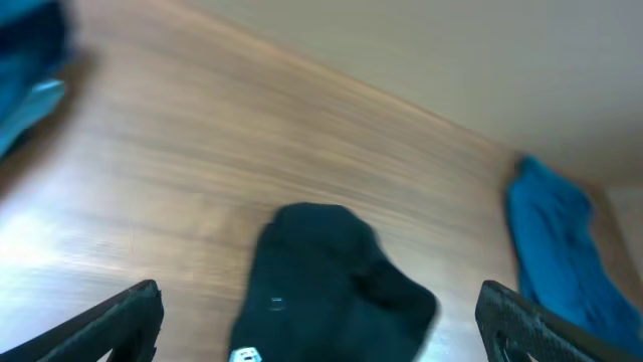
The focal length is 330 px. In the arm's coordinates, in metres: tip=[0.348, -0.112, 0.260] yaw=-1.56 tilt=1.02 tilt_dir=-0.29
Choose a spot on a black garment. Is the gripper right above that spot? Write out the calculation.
Black garment: at (336, 310)
Where the gripper would land: (196, 337)
Gap right in the picture ≈ 0.118 m
Gap up in the picture ≈ 0.026 m
Picture right, in the arm's axes = (cos(yaw), sin(yaw)) = (cos(-1.56), sin(-1.56)) = (0.011, -1.000)
Picture up, in the arm's axes = (-sin(yaw), cos(yaw)) = (1.000, 0.011)
Move = gap right × picture right + gap up × picture up = 0.118 × (0.011, -1.000) + 0.026 × (1.000, 0.011) = (0.027, -0.118) m
New position = tip + move = (0.348, -0.112) + (0.027, -0.118) = (0.375, -0.230) m
Distance to move = √(0.027² + (-0.118)²) = 0.121 m
Lined up (within 0.02 m)? 0.121 ≥ 0.02, so no
